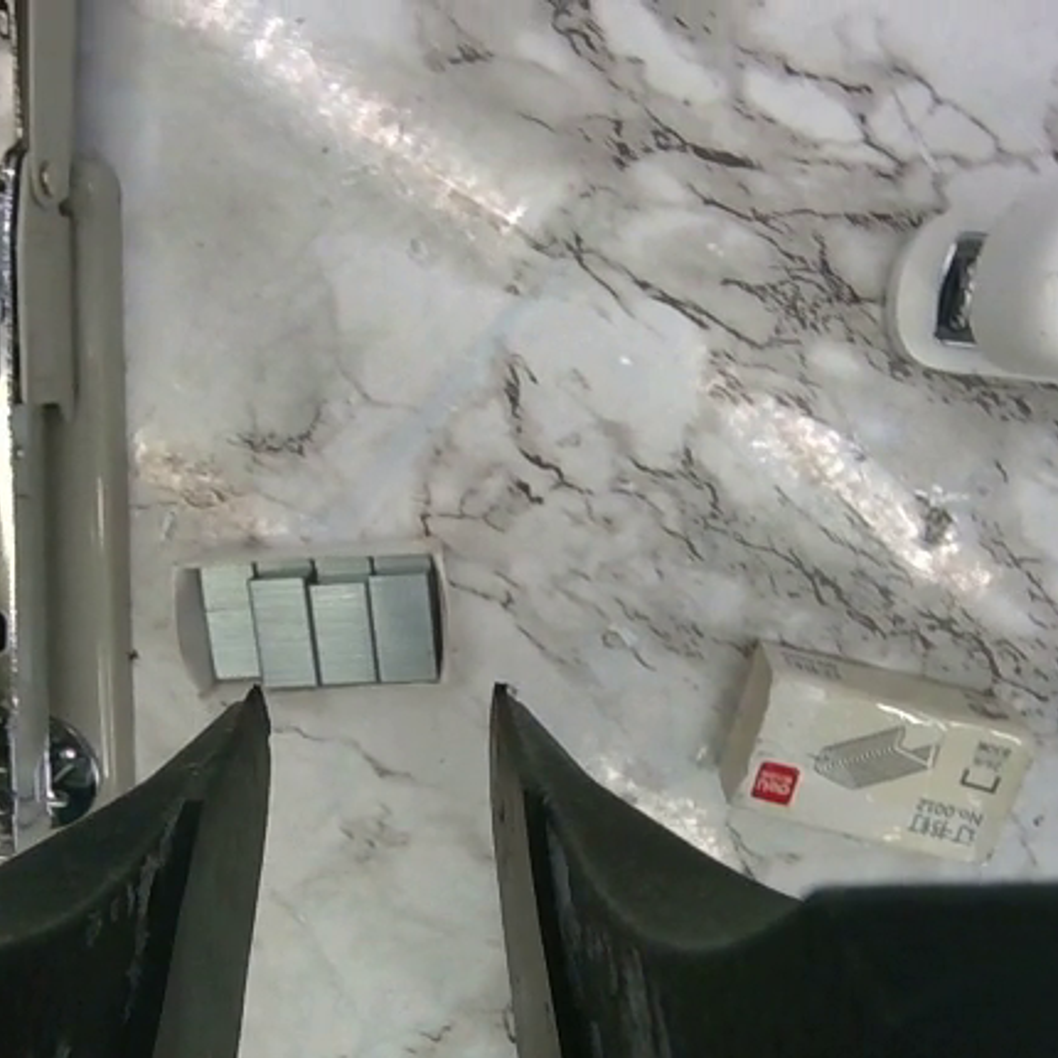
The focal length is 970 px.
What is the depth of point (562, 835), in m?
0.091
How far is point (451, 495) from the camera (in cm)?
20.6
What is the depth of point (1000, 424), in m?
0.191
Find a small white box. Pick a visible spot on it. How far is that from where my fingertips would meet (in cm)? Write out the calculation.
Where the fingertips would meet: pixel (377, 723), depth: about 14.9 cm
Small white box: pixel (850, 749), depth: about 19.5 cm
Ahead = object depth - fingertip depth = 19.5 - 14.9 = 4.6 cm
Right of the fingertips: about 9.4 cm
Down from the fingertips: about 1.1 cm
Total distance = sqrt(ahead^2 + right^2 + down^2) = sqrt(4.6^2 + 9.4^2 + 1.1^2) = 10.5 cm
